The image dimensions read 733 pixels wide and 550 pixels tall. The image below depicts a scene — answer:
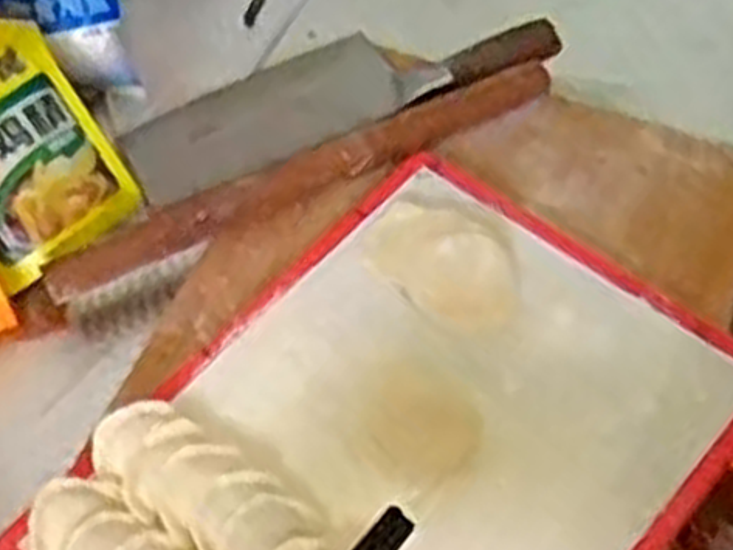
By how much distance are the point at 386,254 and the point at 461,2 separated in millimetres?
325

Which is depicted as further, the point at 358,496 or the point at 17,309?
the point at 17,309

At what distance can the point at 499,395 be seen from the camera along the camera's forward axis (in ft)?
2.435

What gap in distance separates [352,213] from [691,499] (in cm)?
28.1

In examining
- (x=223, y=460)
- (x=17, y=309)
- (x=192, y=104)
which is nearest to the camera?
(x=223, y=460)

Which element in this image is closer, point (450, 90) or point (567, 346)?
point (567, 346)

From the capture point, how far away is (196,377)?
746mm

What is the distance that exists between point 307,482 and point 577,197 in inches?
11.23

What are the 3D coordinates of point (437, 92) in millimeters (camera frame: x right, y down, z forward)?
(50, -129, 878)

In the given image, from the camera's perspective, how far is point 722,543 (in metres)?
1.427

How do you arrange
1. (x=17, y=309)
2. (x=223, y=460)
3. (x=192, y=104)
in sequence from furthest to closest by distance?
1. (x=192, y=104)
2. (x=17, y=309)
3. (x=223, y=460)

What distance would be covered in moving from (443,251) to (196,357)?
0.553 ft

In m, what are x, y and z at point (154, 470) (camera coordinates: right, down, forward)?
(-0.119, 0.109, 0.698)

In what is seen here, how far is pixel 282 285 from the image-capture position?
78.6 cm

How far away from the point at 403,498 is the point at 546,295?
15.8cm

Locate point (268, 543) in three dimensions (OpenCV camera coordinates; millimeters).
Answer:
(-53, 144, 673)

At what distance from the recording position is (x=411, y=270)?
2.568 ft

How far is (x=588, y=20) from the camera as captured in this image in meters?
1.021

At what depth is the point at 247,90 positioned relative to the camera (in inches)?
36.59

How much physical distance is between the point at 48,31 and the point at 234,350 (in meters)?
0.299

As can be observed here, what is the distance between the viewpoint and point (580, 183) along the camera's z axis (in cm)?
85.8

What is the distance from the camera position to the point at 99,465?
700 mm

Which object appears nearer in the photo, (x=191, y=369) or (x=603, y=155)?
(x=191, y=369)
